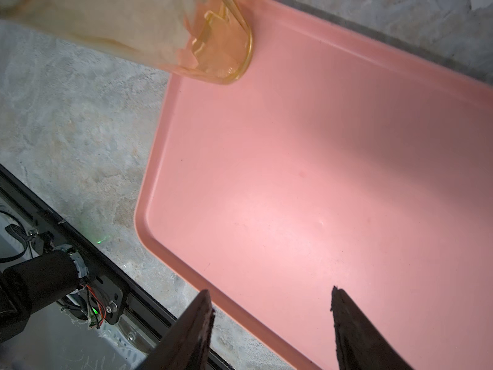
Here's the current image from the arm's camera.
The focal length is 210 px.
how to center the jaws on the tray at (351,159)? left or right, up or down, how much
6.9 cm to the right / 2.7 cm up
distance from camera to the tray at (351,159)?
approximately 17.3 cm
